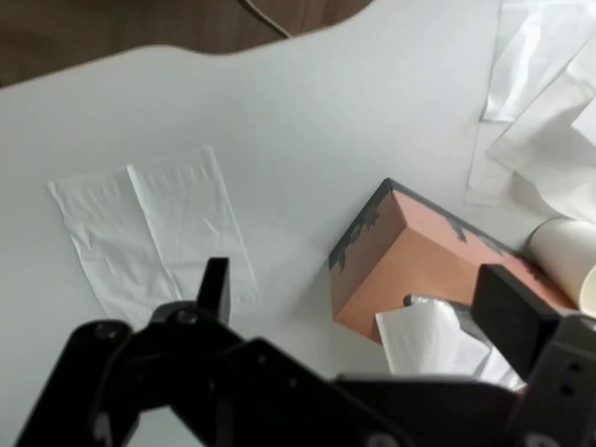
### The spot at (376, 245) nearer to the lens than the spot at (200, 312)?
No.

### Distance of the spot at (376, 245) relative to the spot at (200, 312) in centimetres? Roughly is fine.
The distance from the spot at (200, 312) to the spot at (376, 245) is 31cm.

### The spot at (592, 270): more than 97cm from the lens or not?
No.

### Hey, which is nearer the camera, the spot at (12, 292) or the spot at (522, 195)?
Between the spot at (12, 292) and the spot at (522, 195), the lens is nearest to the spot at (522, 195).

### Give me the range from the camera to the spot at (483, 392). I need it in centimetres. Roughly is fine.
From the look of it, the spot at (483, 392) is 10cm from the camera.

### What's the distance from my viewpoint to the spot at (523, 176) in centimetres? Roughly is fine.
In this image, the depth of the spot at (523, 176) is roughly 47cm.

